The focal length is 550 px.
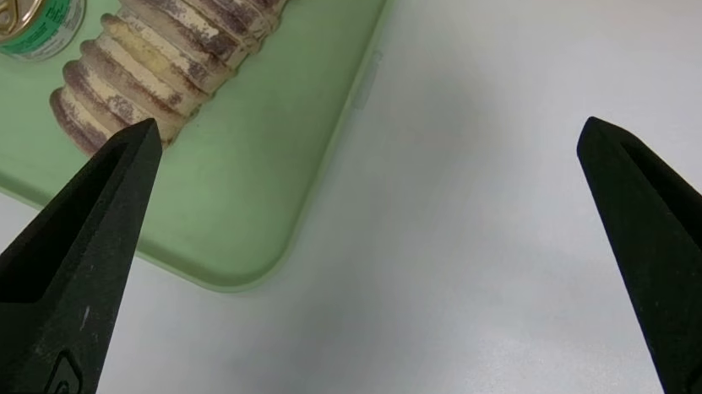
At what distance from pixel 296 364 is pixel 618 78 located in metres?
0.20

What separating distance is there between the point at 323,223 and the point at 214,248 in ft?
0.19

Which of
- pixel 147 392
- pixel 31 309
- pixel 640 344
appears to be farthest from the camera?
pixel 147 392

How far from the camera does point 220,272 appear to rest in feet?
0.91

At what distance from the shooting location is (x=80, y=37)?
296 millimetres

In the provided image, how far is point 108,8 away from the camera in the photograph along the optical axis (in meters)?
0.29

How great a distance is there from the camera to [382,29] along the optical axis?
10.92 inches

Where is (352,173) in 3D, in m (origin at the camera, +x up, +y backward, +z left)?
(0.012, -0.274, 0.000)

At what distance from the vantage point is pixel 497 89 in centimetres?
26.9

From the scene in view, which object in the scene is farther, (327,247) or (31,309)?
(327,247)

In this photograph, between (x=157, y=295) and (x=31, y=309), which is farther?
(x=157, y=295)

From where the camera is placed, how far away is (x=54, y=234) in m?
0.08

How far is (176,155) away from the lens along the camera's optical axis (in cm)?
28.4

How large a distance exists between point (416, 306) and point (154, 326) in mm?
133

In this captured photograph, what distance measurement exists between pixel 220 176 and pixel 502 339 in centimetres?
15.7

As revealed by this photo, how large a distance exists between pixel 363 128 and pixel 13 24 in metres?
0.19

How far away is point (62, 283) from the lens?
0.08 meters

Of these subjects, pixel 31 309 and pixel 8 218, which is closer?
pixel 31 309

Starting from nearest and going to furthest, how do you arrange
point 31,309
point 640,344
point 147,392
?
point 31,309, point 640,344, point 147,392

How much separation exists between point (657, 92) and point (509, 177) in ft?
0.26

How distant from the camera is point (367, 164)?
273mm

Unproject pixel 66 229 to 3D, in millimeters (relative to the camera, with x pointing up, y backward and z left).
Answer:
(-5, -86, 46)

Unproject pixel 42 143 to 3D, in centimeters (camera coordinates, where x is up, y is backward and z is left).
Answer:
(3.0, -29.4, 17.2)
